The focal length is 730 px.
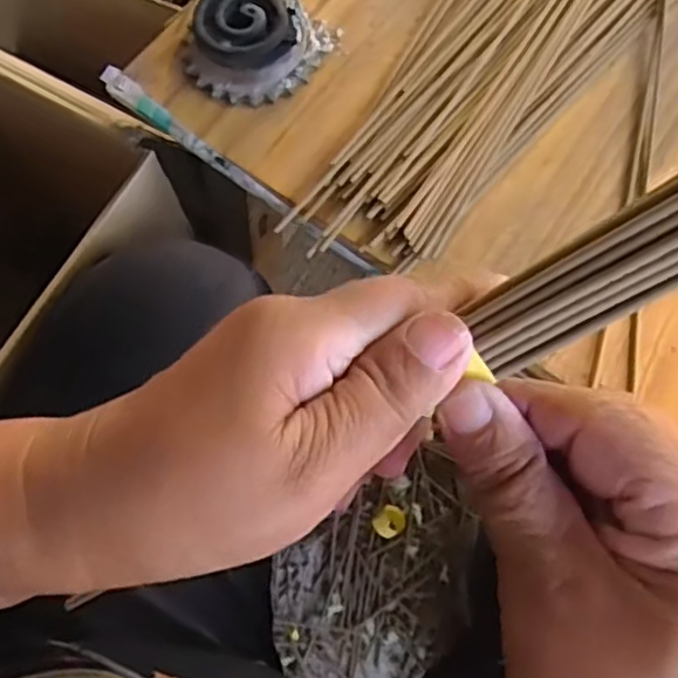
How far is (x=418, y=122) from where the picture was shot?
0.437 meters

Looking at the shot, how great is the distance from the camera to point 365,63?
457 mm

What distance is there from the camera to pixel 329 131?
44.4 cm

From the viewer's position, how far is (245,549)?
0.569 ft

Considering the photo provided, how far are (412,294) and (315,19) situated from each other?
34.2cm

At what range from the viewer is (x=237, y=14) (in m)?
0.430

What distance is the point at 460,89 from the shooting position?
442mm

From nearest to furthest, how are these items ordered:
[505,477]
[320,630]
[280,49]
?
[505,477] < [280,49] < [320,630]

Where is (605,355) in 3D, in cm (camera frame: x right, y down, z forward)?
(14.4, 0.9, 40.2)

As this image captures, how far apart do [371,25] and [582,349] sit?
0.809 ft

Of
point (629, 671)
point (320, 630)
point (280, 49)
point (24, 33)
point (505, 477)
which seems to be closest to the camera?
point (629, 671)

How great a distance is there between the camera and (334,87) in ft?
1.480

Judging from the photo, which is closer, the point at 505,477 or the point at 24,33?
the point at 505,477

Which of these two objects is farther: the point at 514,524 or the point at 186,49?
the point at 186,49

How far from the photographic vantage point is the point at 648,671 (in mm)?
161

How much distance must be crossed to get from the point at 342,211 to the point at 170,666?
0.257 metres

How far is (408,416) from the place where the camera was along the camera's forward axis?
181 millimetres

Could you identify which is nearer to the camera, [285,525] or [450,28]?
[285,525]

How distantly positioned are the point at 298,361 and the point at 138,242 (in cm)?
32.0

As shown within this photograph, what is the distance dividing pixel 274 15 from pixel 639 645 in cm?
38.6

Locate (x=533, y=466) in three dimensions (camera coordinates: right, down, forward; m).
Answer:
(0.048, 0.031, 0.184)

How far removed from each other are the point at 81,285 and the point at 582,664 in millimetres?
362

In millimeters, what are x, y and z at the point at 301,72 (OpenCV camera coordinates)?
(-23, -167, 447)
